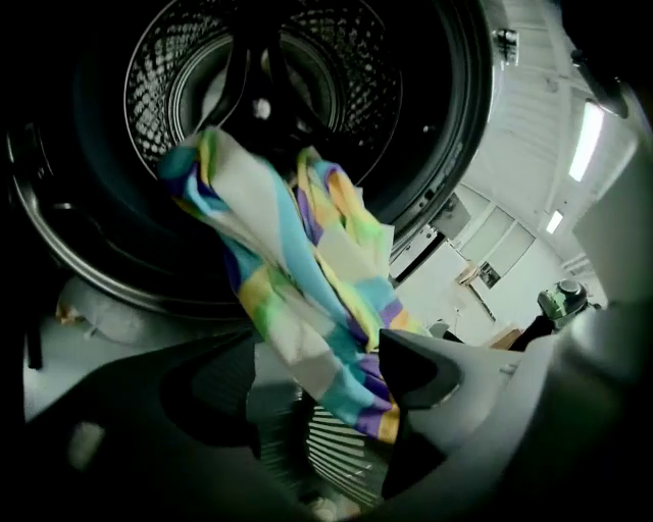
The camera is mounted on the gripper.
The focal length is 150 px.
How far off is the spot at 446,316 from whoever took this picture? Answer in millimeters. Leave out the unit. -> 1616
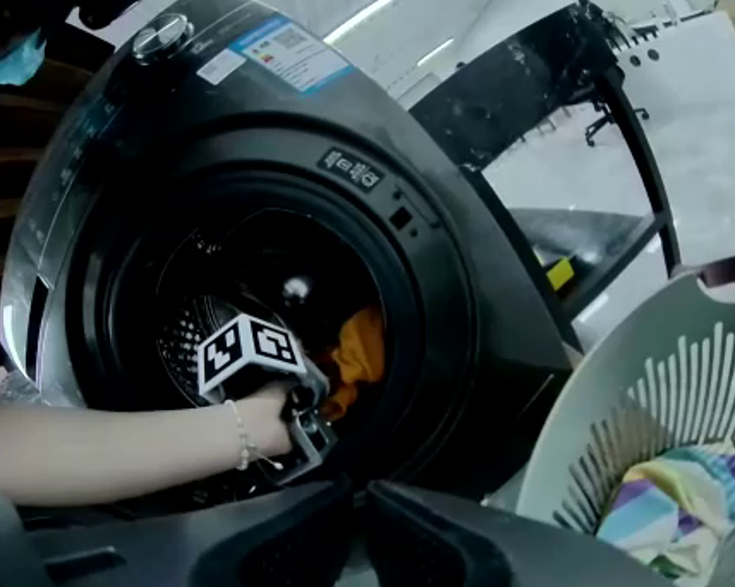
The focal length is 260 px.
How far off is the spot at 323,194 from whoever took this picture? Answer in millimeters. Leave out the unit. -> 243
